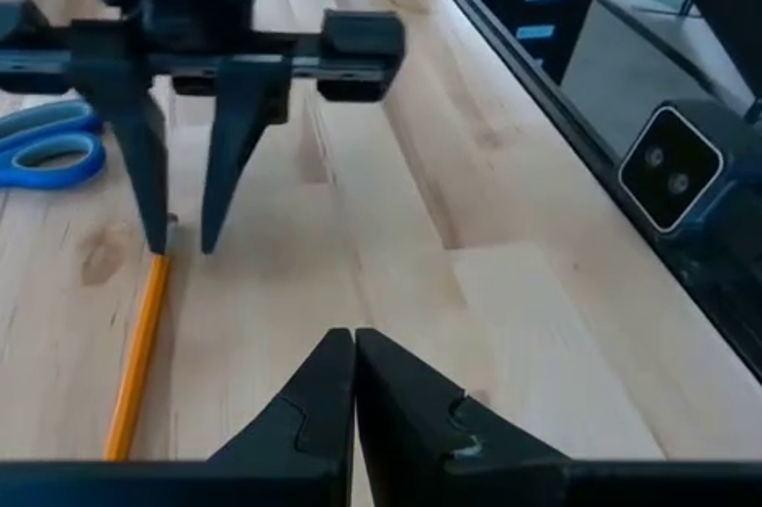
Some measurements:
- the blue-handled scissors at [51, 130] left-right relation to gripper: Left.
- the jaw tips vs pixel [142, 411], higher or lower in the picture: Higher.
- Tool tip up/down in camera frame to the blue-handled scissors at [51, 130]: Up.
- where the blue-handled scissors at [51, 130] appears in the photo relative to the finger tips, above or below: Above.
